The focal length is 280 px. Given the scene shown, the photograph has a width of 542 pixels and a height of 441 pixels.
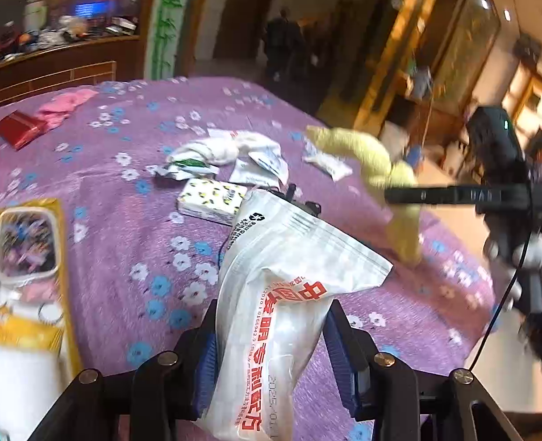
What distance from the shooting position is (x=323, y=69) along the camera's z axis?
117.17 inches

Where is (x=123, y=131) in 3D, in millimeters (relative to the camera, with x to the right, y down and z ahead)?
(-262, -162, 422)

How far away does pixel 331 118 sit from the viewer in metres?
2.317

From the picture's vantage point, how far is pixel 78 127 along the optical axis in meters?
0.398

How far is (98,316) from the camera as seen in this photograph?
0.186 m

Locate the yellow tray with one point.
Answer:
(64, 248)

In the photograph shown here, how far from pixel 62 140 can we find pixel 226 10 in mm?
4704

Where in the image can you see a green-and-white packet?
[189,163]

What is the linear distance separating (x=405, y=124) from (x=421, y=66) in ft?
2.083

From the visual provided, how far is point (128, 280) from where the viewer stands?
0.737ft

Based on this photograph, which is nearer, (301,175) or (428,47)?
(301,175)

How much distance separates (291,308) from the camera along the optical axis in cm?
10.4

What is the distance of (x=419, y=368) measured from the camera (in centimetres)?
21.5

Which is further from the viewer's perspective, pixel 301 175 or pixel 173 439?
pixel 301 175

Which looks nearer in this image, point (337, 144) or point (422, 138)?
point (337, 144)

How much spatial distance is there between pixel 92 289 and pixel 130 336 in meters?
0.057

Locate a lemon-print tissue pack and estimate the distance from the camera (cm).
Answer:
(211,196), 31.0 cm

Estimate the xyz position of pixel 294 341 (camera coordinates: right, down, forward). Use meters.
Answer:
(0.009, 0.048, 0.101)

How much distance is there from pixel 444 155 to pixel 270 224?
4073 mm

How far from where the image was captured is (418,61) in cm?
215.4
